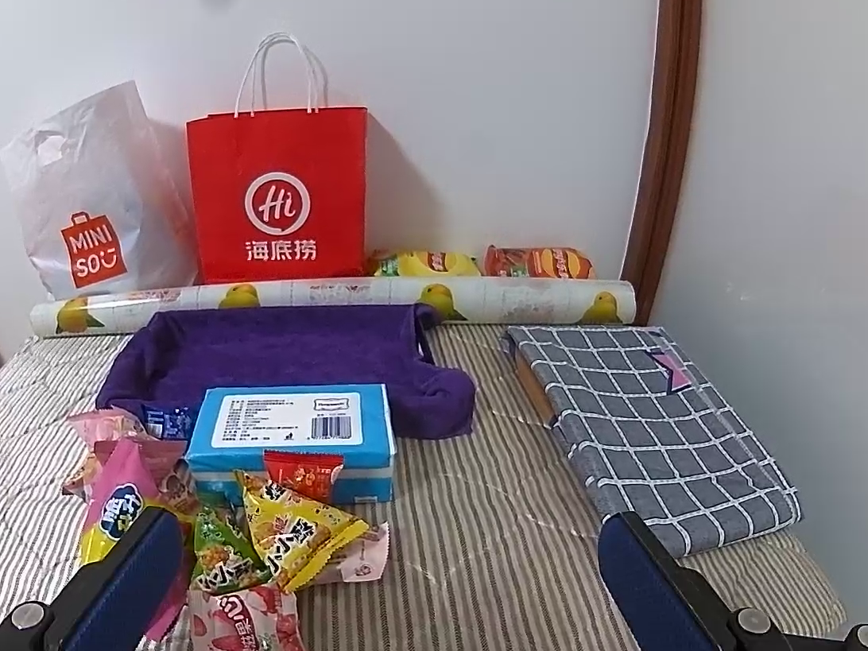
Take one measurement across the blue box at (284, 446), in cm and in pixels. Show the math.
Actual span ~ 15.7 cm
Endpoints: (187, 449), (394, 443)
Apparent span = sqrt((394 - 187)**2 + (449 - 443)**2) = 207 px
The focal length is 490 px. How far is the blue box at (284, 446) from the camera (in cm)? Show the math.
Depth = focal length * actual span / apparent span = 490 * 15.7 / 207 = 37.2 cm
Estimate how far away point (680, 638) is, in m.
0.066
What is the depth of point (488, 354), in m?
0.592
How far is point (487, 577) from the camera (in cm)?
32.3
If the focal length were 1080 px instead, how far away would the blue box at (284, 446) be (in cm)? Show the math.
Depth = focal length * actual span / apparent span = 1080 * 15.7 / 207 = 81.9 cm
